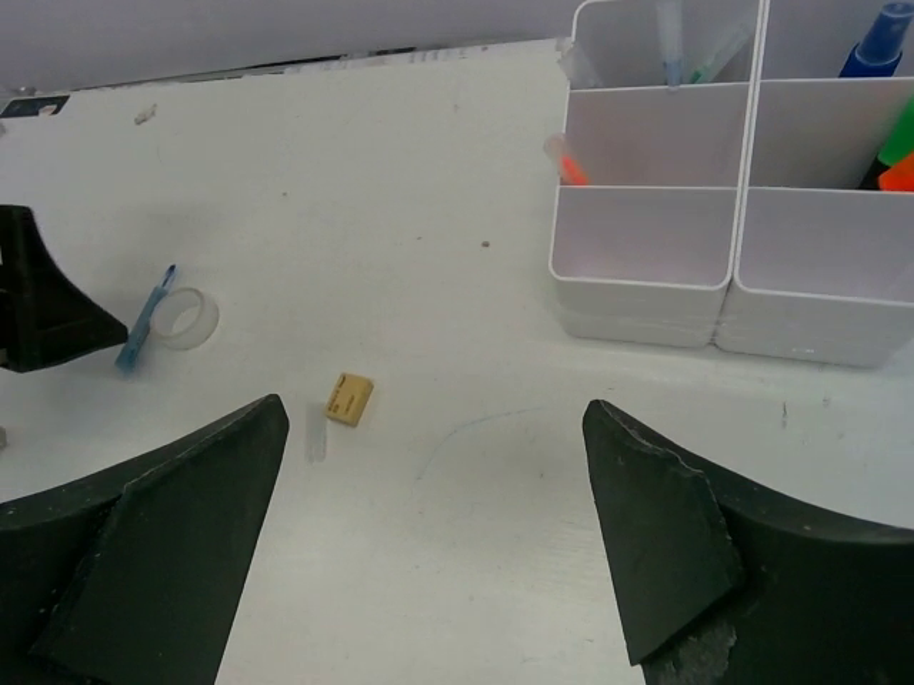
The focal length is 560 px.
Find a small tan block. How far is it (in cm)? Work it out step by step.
Location: (350, 396)
Endpoints: (340, 419), (358, 377)
Apparent span = √((358 − 340)² + (419 − 377)²) = 46 px
Physical span ≈ 3.1 cm
Distance from the camera = focal length × physical span / apparent span = 560 × 3.1 / 46 = 37.7 cm
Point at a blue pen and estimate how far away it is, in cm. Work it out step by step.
Location: (124, 363)
Endpoints: (121, 371), (175, 267)
Apparent span = √((175 − 121)² + (371 − 267)²) = 117 px
Physical span ≈ 10.3 cm
Distance from the camera = focal length × physical span / apparent span = 560 × 10.3 / 117 = 49.3 cm
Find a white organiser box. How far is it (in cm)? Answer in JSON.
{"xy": [721, 224], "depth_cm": 29.4}
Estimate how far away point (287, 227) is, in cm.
48.9
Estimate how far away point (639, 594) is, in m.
0.108
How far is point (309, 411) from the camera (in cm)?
39.7
